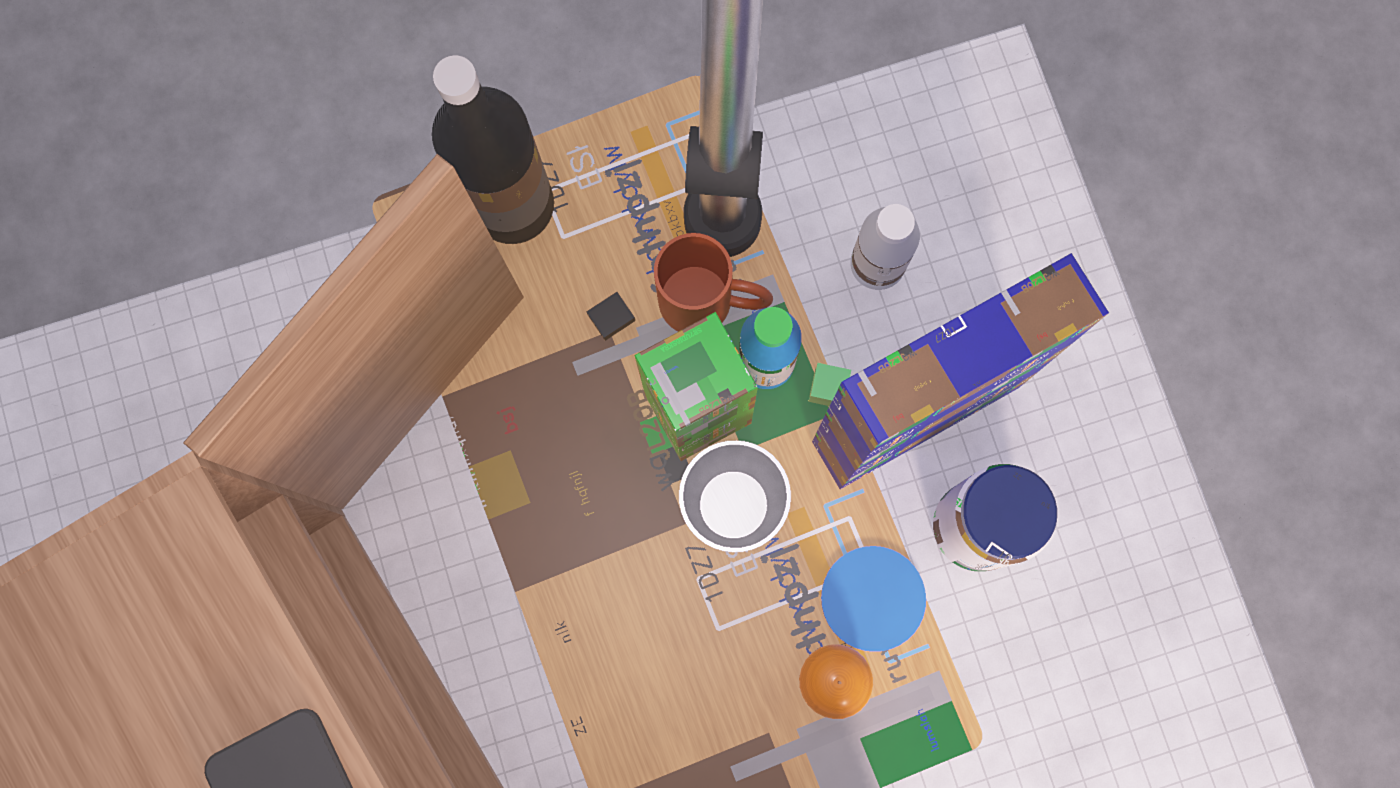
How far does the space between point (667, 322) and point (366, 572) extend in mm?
340

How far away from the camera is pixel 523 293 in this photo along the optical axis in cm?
130.0

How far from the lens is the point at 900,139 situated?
1.323 meters

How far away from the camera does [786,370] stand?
1.219m

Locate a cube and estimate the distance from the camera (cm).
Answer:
[827, 383], 125.4 cm

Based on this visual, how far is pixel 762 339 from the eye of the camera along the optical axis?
1.141 meters

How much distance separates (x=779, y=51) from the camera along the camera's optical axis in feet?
6.561

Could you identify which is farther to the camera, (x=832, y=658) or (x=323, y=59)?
(x=323, y=59)

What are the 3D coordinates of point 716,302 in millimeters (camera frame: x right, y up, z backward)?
(14, 75, -1194)

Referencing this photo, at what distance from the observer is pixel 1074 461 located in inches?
50.04

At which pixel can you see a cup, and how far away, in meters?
(734, 496), 1.264 meters

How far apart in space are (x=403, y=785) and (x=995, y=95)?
791mm

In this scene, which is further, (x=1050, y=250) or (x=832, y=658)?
(x=1050, y=250)

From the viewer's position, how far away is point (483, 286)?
117.3cm

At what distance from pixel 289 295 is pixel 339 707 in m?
0.523

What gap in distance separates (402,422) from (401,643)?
0.189 meters

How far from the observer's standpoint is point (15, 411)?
4.221 ft

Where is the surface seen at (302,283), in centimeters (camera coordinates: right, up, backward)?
(-35.8, 9.9, -130.4)

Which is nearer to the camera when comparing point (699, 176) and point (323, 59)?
point (699, 176)
